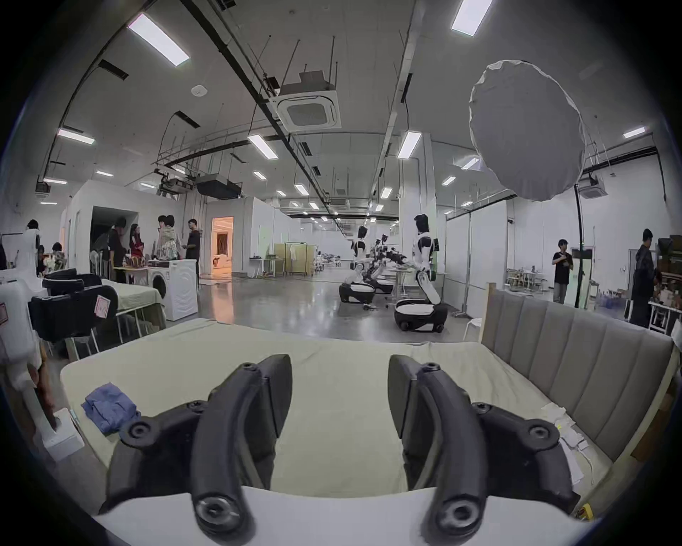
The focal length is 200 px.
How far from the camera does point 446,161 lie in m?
6.492

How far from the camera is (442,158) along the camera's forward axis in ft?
20.899

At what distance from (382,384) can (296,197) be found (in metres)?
8.601

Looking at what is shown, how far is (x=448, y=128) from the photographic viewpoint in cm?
465.2

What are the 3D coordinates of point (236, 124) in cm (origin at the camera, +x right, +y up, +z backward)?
(-313.2, 445.2, -444.4)

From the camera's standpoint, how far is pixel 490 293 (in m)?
0.988

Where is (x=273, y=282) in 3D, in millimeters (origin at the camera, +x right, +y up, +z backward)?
(-2215, -298, -6355)

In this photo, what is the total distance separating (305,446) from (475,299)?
3231 millimetres

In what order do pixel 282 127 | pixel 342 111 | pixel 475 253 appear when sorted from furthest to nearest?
pixel 342 111 → pixel 282 127 → pixel 475 253

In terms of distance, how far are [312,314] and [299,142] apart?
6454 millimetres

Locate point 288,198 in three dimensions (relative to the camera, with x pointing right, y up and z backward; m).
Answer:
(-2.311, 3.255, -8.257)

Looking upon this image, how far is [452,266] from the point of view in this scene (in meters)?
3.630

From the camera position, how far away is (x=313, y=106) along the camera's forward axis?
7.917ft

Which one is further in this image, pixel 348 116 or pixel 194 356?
pixel 348 116

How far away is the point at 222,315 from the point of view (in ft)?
9.098

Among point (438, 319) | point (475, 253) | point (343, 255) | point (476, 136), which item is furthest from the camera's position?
point (343, 255)

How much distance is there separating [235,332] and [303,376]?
63.4cm

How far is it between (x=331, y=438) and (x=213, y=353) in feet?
2.339

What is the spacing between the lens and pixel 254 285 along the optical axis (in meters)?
5.644

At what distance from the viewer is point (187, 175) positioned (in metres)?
5.287

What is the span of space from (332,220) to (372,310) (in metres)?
5.483

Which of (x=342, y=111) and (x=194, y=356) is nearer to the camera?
(x=194, y=356)

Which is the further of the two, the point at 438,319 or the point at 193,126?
the point at 193,126
